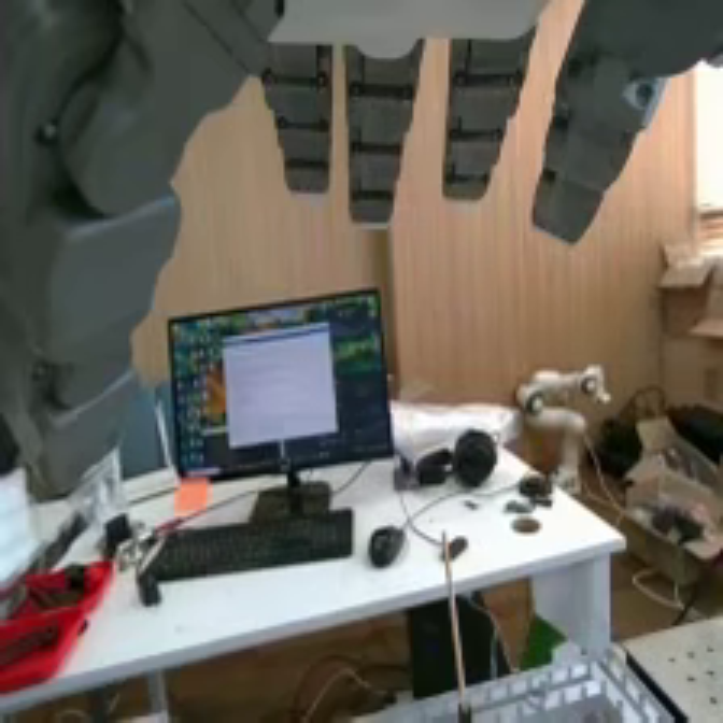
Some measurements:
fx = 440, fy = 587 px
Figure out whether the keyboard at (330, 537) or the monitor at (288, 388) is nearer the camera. The keyboard
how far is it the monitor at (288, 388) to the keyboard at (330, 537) About 30.6 centimeters
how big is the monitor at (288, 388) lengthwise About 52.6 centimeters
